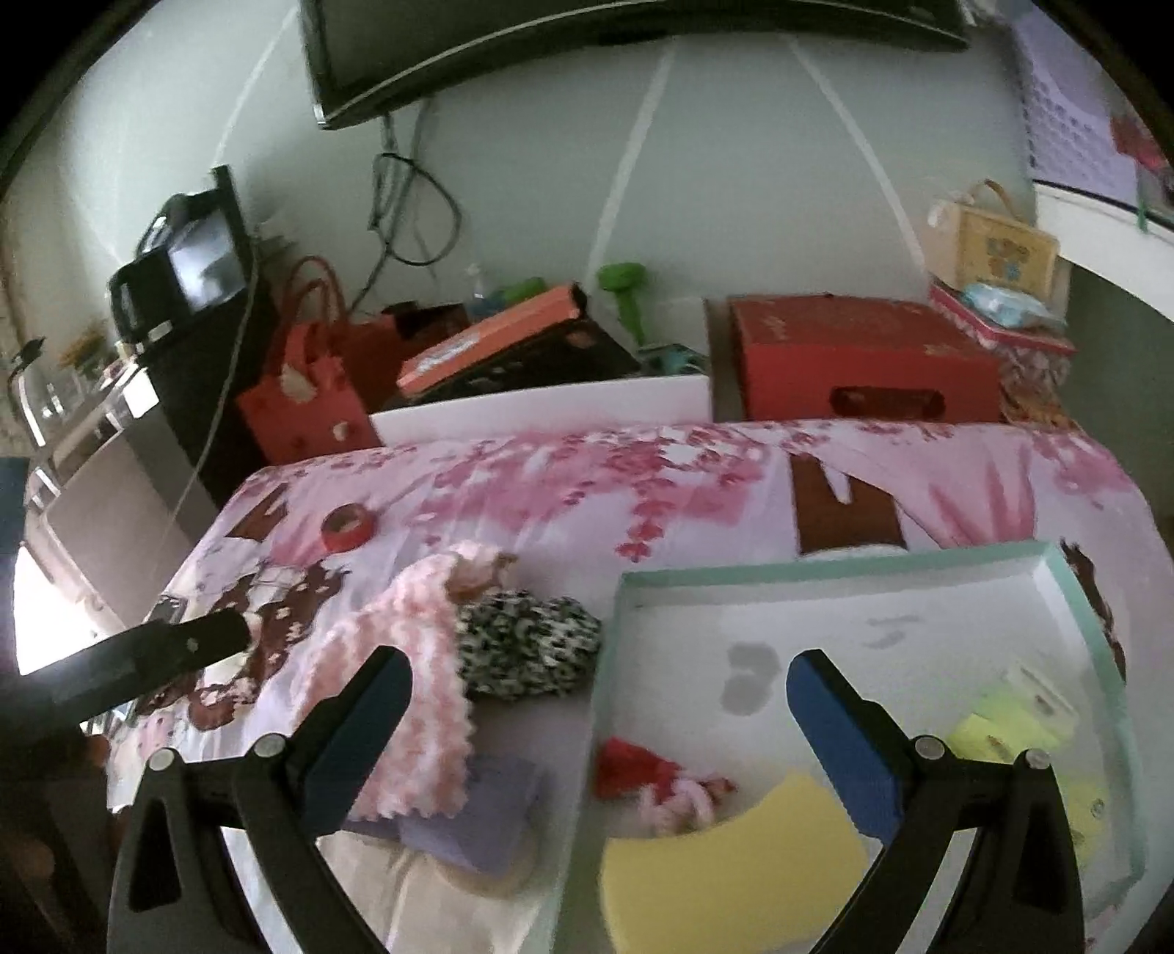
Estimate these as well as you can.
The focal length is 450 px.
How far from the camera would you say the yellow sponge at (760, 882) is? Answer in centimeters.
~11.2 centimeters.
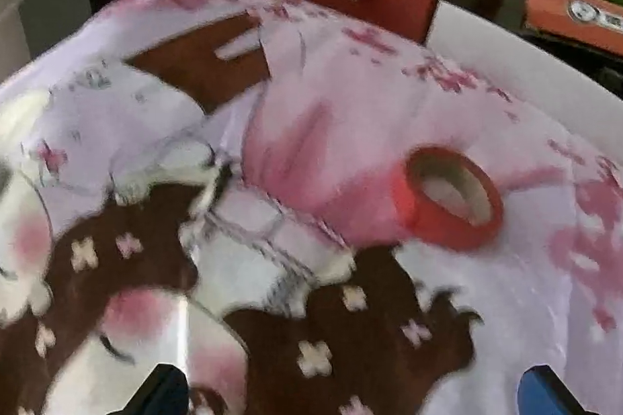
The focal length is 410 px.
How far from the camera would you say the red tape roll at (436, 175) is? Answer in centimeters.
~20.5 centimeters.
